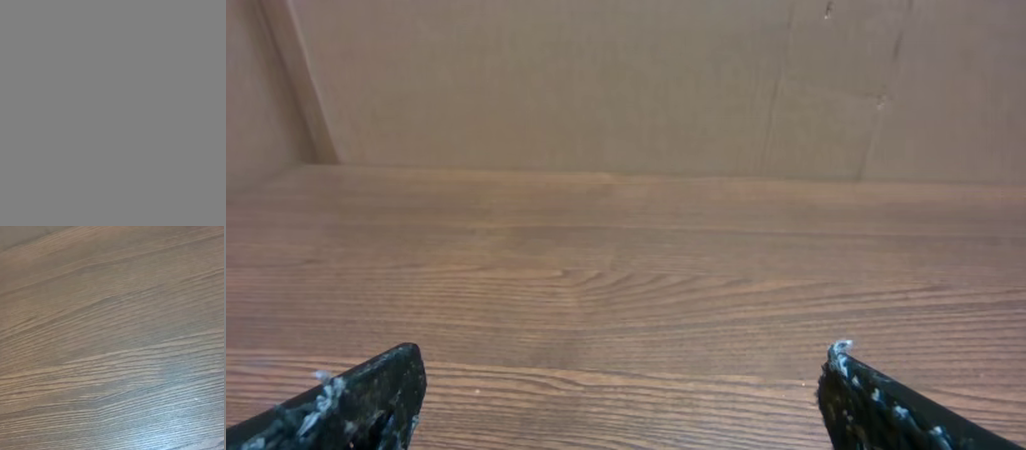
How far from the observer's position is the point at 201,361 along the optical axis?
0.395 metres

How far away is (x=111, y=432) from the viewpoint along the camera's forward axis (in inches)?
14.77

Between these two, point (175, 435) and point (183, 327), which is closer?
point (175, 435)

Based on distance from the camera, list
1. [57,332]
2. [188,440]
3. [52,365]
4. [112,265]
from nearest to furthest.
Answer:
[188,440] < [52,365] < [57,332] < [112,265]

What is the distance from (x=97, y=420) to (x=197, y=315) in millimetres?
238

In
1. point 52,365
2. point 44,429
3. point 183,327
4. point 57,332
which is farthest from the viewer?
point 57,332

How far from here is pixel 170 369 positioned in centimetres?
40.0

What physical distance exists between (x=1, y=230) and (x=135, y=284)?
1.264 ft

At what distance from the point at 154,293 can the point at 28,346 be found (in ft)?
0.850

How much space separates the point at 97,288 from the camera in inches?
20.70

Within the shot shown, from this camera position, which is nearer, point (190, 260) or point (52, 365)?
point (52, 365)

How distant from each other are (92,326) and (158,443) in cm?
23.5

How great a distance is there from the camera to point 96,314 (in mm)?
494

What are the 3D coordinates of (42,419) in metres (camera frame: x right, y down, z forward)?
(-0.113, 0.132, 0.414)

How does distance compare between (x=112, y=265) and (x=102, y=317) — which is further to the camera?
(x=112, y=265)

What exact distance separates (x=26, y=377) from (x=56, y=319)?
0.127 m

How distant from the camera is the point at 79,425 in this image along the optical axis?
1.290ft

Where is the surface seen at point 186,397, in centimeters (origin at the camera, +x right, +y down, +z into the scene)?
(10.9, 8.6, 37.3)

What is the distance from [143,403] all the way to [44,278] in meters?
0.363

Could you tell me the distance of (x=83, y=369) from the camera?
0.440m

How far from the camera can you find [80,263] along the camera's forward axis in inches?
22.66

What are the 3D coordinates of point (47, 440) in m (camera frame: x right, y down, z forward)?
(-0.100, 0.159, 0.394)

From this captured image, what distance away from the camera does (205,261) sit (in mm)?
489
